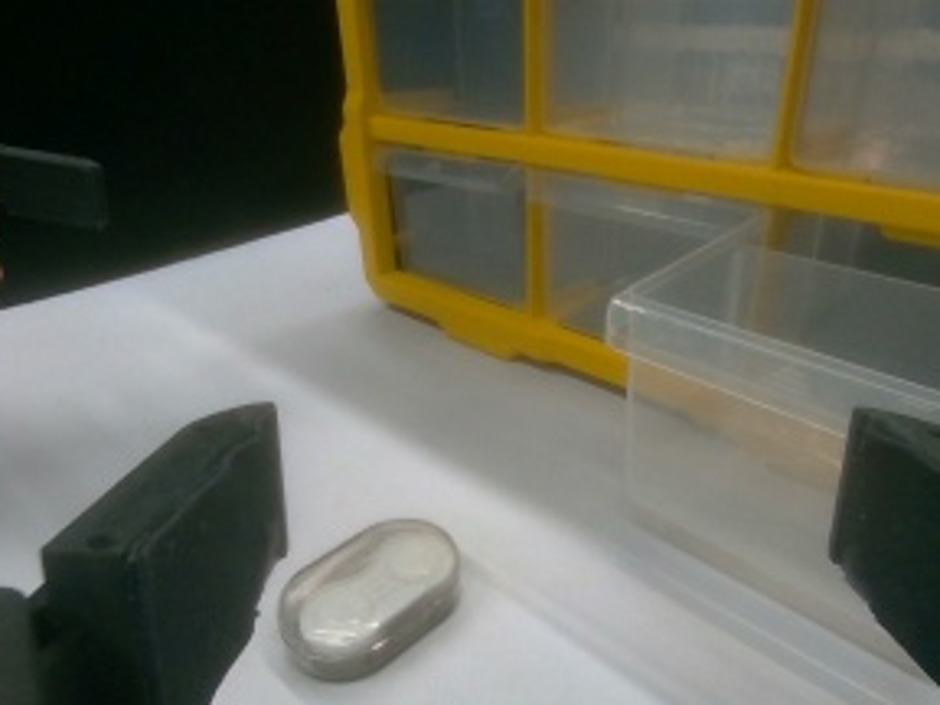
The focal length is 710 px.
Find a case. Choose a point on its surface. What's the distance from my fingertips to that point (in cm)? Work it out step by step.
Where the fingertips would meet: at (547, 432), depth ≈ 11.2 cm
Case: at (373, 598), depth ≈ 22.3 cm
Forward = object depth - fingertip depth = 22.3 - 11.2 = 11.1 cm
Right of the fingertips ≈ -4.6 cm
Down from the fingertips ≈ 5.9 cm
Straight-line distance = √(forward² + right² + down²) = √(11.1² + (-4.6)² + 5.9²) = 13.4 cm
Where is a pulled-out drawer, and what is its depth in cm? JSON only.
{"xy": [846, 393], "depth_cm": 16.1}
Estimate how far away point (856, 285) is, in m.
0.226
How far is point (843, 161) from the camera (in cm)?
24.8
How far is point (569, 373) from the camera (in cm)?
38.0
